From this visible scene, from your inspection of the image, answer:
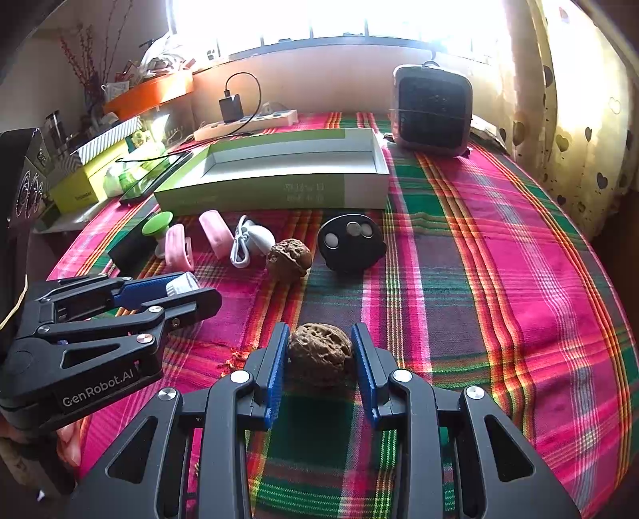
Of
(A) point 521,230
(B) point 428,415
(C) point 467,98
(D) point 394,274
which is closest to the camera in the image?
(B) point 428,415

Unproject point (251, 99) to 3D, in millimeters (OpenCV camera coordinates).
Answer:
(-189, -477, 561)

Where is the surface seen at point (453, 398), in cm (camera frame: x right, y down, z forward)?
(4.7, 4.6, 6.7)

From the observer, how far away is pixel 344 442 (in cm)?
9.2

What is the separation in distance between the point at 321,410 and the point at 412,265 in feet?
0.367

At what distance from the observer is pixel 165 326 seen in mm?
98

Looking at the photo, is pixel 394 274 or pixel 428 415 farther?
pixel 394 274

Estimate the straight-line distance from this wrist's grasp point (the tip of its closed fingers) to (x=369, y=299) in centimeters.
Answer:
4.0

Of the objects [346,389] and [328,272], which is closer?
[346,389]

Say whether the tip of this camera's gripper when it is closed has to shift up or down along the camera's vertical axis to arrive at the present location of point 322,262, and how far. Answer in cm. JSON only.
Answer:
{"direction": "up", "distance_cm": 4.0}

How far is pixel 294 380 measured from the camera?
116mm

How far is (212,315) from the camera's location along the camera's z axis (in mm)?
139

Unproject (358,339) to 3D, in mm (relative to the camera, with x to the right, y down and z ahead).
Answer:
(17, 31, 103)

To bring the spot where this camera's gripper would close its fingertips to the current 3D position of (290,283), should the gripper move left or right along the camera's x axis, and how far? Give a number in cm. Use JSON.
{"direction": "left", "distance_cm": 1.9}

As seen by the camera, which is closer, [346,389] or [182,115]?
[346,389]

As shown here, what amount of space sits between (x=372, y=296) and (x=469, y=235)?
11.0 centimetres

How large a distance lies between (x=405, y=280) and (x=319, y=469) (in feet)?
0.405

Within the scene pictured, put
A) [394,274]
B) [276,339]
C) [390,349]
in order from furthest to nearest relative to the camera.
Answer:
[394,274], [390,349], [276,339]

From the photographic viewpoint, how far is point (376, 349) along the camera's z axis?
0.096 metres

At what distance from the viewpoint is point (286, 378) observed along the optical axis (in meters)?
0.117

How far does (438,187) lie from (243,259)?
0.695 feet

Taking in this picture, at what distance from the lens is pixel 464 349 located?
4.58 inches

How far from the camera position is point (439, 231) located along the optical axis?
18.6 centimetres

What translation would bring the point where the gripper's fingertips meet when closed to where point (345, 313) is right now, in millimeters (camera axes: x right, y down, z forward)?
(15, -10, 13)

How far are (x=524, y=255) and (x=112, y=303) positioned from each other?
0.313 metres

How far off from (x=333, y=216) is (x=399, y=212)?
0.060 m

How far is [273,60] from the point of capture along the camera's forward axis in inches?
18.61
